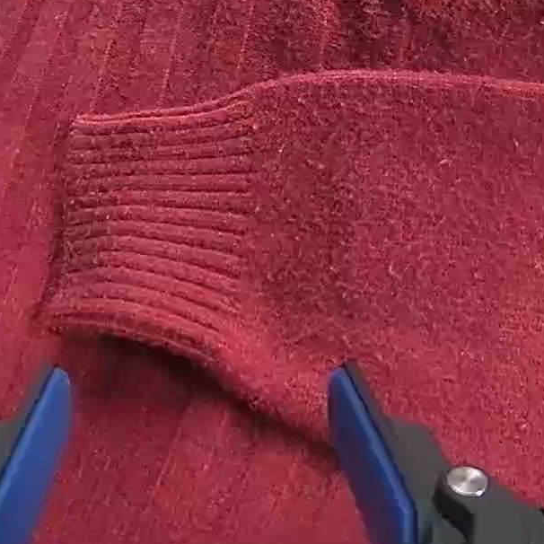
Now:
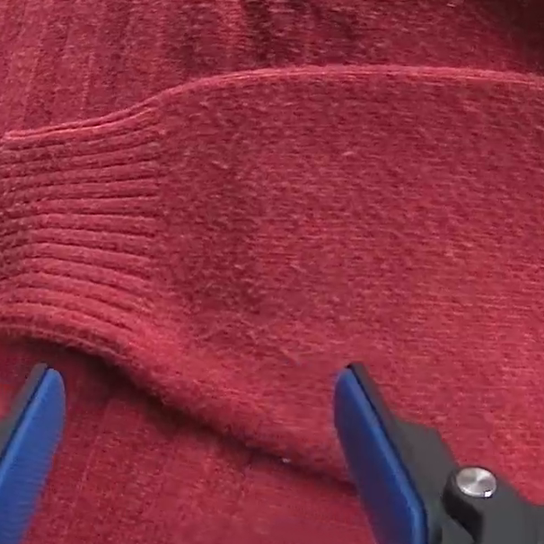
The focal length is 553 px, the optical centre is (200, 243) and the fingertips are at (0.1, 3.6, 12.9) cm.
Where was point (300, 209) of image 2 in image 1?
[397, 214]
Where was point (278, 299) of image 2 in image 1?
[372, 304]
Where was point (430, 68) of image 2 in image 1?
[522, 83]
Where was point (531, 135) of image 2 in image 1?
out of view
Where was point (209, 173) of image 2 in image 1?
[304, 172]
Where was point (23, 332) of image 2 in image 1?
[102, 330]
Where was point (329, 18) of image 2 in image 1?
[425, 24]
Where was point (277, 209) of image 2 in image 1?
[374, 213]
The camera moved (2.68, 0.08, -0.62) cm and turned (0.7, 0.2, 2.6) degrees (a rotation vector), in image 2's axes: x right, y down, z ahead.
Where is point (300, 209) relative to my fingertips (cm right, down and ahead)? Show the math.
In image 1: (397, 214)
Lens distortion: too large to triangulate
Depth by eye: about 16.2 cm
Right of the camera = (x - centre x) * depth / focal length = (300 - 200) * 16.2 / 553 = 2.9 cm
Down from the camera = (y - centre y) * depth / focal length = (209 - 243) * 16.2 / 553 = -1.0 cm
From the fingertips = (right, down, depth) - fingertips = (2.9, -1.0, 16.2) - (0.1, 3.6, 12.9) = (2.8, -4.6, 3.3) cm
Between the fingers? no
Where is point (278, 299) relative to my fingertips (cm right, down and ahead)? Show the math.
In image 1: (372, 304)
Lens distortion: small
Corrected for the turn = (372, 304) rotated by (-0.7, -0.2, -2.6) degrees = (373, 303)
Parallax in x = 373 - 278 = 95 px
Pixels from centre = 373 - 200 = 173 px
Depth = (focal length * move right - pixels from centre * move ahead) / parallax = (553 * 2.68 - 173 * (-0.62)) / 95 = (1482.04 - (-107.26)) / 95 = 1589.3 / 95 = 16.7 cm
Right of the camera = (x - centre x) * depth / focal length = (278 - 200) * 16.7 / 553 = 2.4 cm
Down from the camera = (y - centre y) * depth / focal length = (299 - 243) * 16.7 / 553 = 1.7 cm
From the fingertips = (right, down, depth) - fingertips = (2.4, 1.7, 16.7) - (0.1, 3.6, 12.9) = (2.3, -1.9, 3.8) cm
Between the fingers? no
